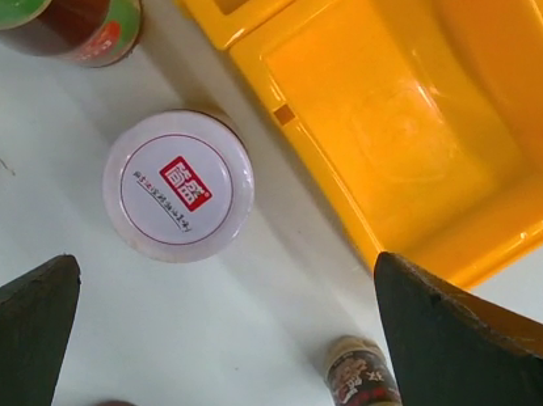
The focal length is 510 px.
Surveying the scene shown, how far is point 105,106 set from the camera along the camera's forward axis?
0.925ft

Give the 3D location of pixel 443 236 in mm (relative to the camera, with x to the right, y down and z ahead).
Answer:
(99, 19, 304)

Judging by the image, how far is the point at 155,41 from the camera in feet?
0.908

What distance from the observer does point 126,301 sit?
0.307 meters

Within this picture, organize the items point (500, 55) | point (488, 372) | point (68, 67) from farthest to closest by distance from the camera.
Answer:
point (68, 67) > point (500, 55) > point (488, 372)

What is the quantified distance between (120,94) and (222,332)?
0.155 m

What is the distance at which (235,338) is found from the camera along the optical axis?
0.317 metres

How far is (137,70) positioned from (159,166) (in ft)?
0.346

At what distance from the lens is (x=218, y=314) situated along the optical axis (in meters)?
0.313

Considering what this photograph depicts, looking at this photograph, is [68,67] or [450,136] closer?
[68,67]

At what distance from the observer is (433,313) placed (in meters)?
0.109

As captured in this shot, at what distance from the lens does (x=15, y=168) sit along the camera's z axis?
0.285m

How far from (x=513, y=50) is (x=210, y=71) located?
149mm

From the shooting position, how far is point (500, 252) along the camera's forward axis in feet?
0.900

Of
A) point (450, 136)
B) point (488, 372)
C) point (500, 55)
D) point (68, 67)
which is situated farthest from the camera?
point (450, 136)

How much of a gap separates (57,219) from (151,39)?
11.7 centimetres

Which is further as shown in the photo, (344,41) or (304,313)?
(304,313)

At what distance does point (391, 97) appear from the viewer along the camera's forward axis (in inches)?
11.46

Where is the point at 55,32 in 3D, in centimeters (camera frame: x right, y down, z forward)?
(-7.5, -5.9, 17.1)

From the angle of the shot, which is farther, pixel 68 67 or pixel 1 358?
pixel 68 67

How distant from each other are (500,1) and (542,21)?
21mm

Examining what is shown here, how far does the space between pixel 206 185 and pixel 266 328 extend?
14.6 cm

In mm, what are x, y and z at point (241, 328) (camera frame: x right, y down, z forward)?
(-19, 78, 316)
